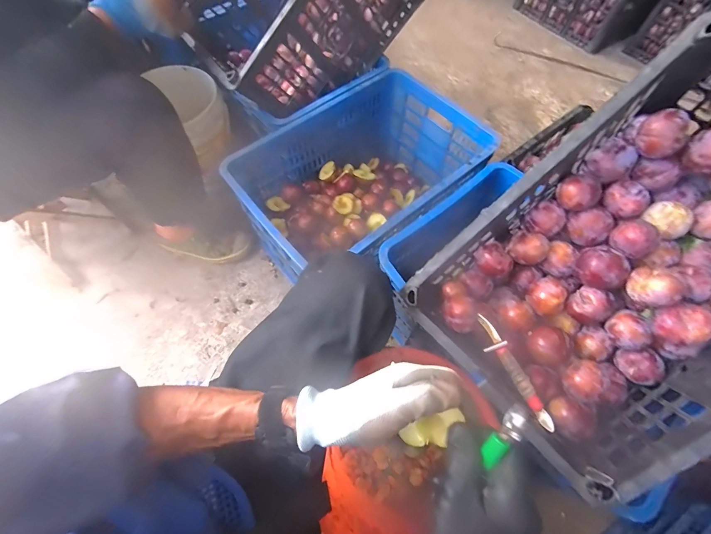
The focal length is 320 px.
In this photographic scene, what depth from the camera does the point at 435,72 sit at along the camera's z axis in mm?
1387

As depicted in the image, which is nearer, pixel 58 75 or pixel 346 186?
pixel 58 75

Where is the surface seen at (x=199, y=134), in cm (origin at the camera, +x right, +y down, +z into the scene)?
(-44.4, -37.6, 90.7)

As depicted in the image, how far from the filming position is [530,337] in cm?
51.5

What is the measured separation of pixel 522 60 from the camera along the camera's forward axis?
1434 mm

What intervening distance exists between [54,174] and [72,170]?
0.032 metres

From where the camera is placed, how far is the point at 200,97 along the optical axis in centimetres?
96.7

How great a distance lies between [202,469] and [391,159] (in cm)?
97.2

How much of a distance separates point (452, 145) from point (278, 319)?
694mm

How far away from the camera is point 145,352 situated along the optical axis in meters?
0.838

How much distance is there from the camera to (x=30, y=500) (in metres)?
0.195

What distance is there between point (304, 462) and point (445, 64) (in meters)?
1.628

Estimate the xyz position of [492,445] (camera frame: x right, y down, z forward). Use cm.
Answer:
(11.6, 15.2, 27.1)

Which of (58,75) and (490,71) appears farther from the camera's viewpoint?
(490,71)

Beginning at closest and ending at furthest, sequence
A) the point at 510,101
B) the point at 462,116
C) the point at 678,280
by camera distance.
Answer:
the point at 678,280 < the point at 462,116 < the point at 510,101

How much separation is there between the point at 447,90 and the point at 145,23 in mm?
1117

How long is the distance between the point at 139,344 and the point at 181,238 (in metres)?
0.311

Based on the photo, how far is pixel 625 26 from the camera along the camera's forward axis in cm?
144.4

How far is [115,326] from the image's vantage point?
87.5 cm

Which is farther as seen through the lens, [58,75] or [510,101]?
[510,101]

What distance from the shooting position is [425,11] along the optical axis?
1.649m

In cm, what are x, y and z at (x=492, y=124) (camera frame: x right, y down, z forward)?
(53.2, -55.3, 123.4)

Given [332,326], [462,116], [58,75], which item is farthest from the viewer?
[462,116]
